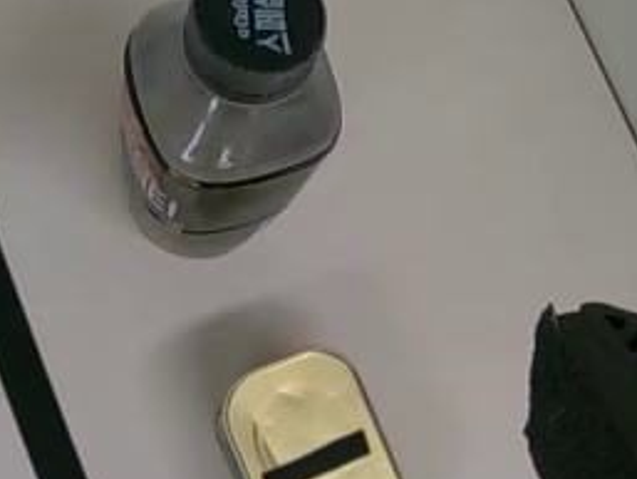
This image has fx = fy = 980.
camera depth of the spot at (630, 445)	88 mm.
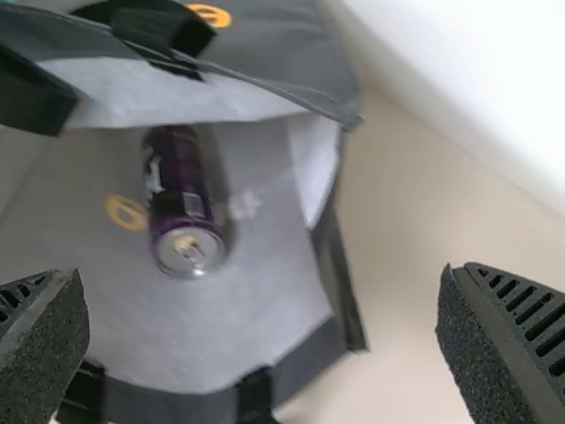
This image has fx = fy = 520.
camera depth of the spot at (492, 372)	84 mm.
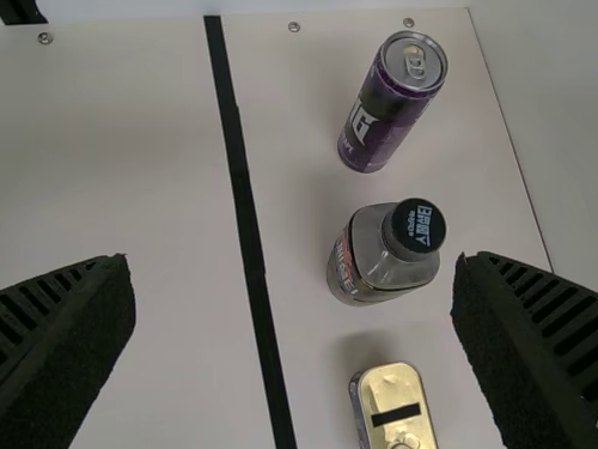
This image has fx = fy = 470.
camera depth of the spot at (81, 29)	499 mm.
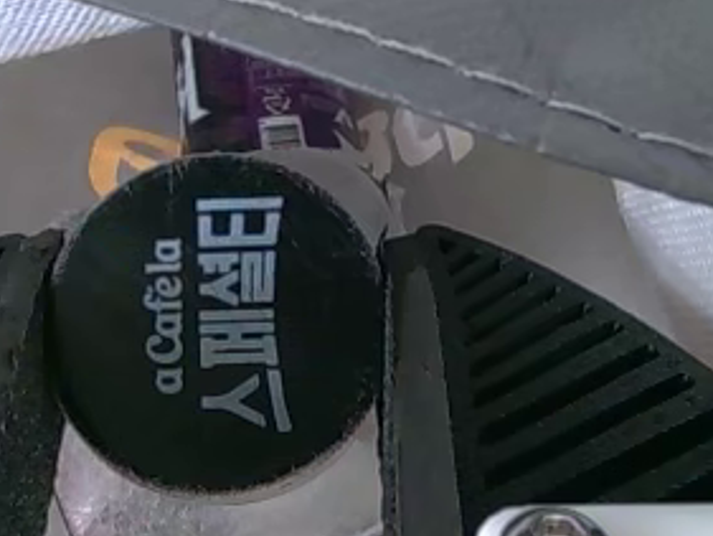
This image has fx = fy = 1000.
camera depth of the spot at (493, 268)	111 mm.
